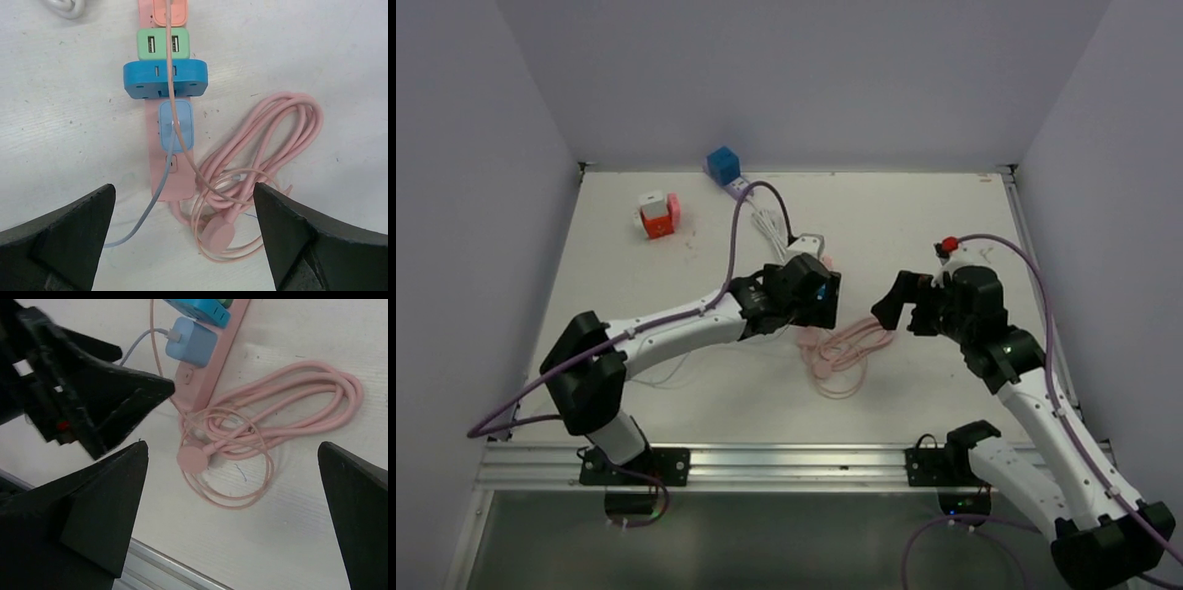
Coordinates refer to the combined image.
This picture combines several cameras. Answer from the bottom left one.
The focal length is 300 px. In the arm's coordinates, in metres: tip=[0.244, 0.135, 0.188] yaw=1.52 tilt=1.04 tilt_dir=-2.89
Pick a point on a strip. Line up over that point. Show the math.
Strip: at (233, 318)
Spot straight below the gripper: (311, 444)
Error right in the image ≈ -0.077 m
Error up in the image ≈ 0.138 m
Image right, in the arm's axes = (cos(yaw), sin(yaw)) = (cos(1.52), sin(1.52)) = (0.051, 0.999)
Image up, in the arm's axes = (-sin(yaw), cos(yaw)) = (-0.999, 0.051)
Move = error right * image right + error up * image up = -0.077 * (0.051, 0.999) + 0.138 * (-0.999, 0.051) = (-0.142, -0.070) m
New position = tip + move = (0.244, 0.135) + (-0.142, -0.070) = (0.102, 0.065) m
Length of the move = sqrt((-0.142)^2 + (-0.070)^2) = 0.158 m
Lined up already (within 0.02 m)? 0.158 >= 0.02, so no
